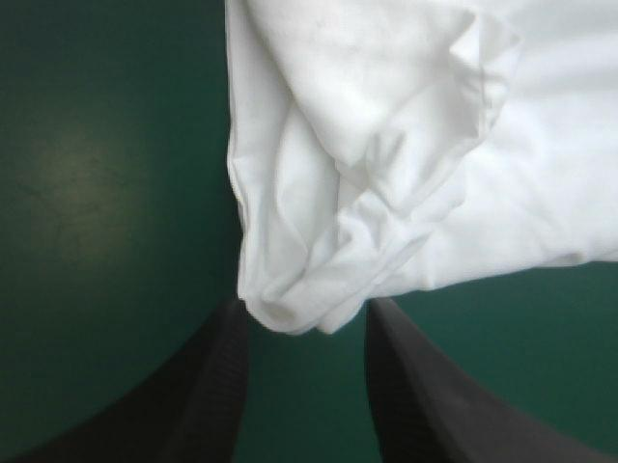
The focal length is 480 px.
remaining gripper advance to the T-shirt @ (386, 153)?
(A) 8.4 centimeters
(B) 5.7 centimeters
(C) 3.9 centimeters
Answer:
B
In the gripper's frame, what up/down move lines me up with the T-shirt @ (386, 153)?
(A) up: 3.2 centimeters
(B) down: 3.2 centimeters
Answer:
A
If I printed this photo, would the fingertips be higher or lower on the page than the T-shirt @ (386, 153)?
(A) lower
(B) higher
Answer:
A
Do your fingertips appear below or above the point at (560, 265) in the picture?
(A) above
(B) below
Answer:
B
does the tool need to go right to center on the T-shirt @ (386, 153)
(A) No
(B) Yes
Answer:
B
